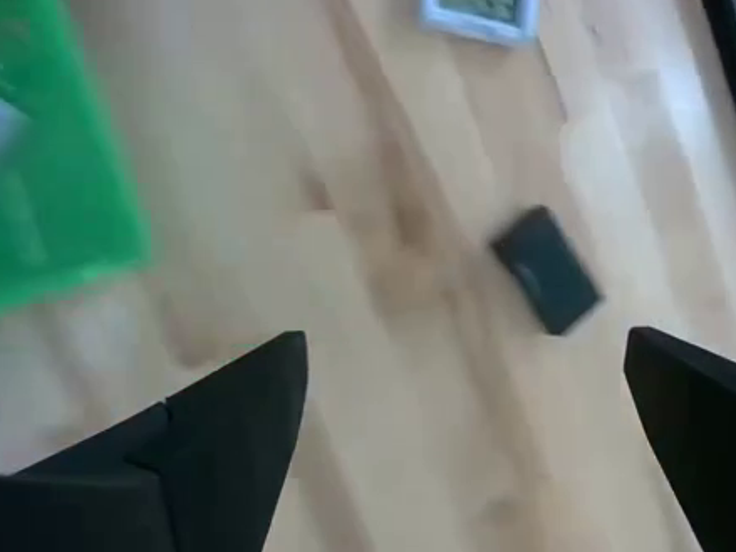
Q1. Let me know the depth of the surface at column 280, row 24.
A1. Depth: 258 millimeters.

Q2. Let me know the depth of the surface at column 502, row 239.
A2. Depth: 277 millimeters.

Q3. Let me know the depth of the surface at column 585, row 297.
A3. Depth: 278 millimeters.

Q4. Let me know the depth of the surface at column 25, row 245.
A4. Depth: 231 millimeters.

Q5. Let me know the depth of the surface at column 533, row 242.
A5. Depth: 271 millimeters.

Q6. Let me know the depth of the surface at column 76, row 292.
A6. Depth: 237 millimeters.

